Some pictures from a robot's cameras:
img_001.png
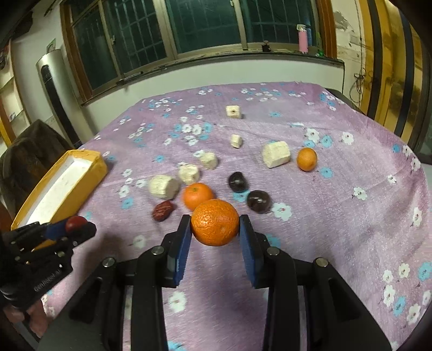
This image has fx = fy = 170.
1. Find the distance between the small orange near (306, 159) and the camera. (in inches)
approximately 7.2 inches
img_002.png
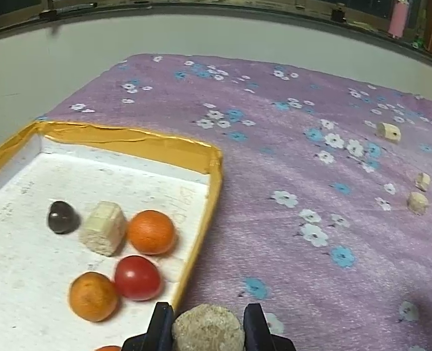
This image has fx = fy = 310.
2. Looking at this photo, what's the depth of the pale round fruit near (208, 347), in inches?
approximately 3.7 inches
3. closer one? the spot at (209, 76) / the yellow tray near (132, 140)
the yellow tray near (132, 140)
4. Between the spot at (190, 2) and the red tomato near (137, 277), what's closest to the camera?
the red tomato near (137, 277)
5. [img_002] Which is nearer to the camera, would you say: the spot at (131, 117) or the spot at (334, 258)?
the spot at (334, 258)
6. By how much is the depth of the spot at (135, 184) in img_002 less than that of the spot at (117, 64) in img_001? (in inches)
33.2 inches
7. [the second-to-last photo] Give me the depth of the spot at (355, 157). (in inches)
approximately 7.1 inches
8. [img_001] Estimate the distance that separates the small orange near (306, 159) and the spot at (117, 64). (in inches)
approximately 69.7 inches
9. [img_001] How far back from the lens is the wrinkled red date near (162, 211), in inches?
approximately 7.1 inches
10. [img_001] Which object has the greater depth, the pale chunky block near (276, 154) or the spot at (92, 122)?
the spot at (92, 122)
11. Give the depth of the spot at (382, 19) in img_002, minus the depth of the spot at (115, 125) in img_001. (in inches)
24.4 inches
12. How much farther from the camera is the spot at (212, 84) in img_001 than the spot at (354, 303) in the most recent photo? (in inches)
36.4 inches
